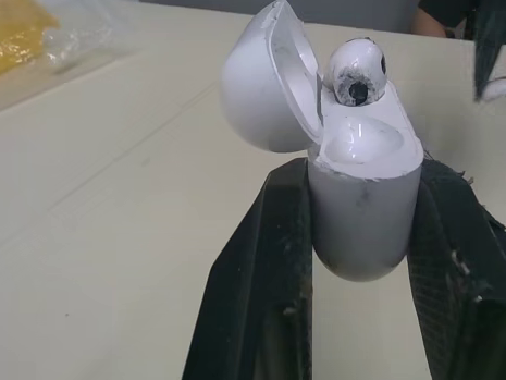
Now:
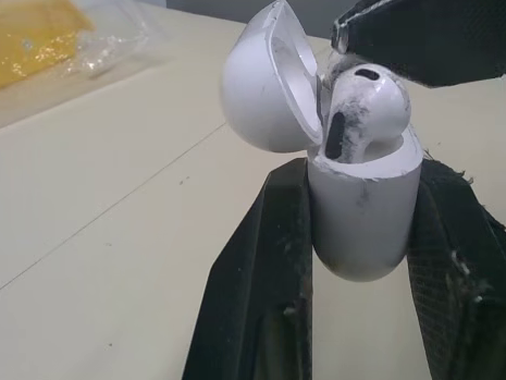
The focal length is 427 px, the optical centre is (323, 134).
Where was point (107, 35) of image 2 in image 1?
[70, 30]
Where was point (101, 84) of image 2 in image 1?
[67, 79]
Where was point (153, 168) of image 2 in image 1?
[117, 157]
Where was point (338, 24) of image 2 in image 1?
moved
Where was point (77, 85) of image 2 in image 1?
[41, 81]
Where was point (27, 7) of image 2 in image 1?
out of view
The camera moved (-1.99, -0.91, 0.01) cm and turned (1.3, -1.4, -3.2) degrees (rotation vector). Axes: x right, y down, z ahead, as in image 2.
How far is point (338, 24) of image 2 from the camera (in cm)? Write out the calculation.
Same point in image 1: it moved, so can't triangulate
Estimated depth ≈ 7.9 cm
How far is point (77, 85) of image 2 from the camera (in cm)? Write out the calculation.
Same point in image 1: (41, 81)
Lens distortion: too large to triangulate
Estimated depth ≈ 44.5 cm
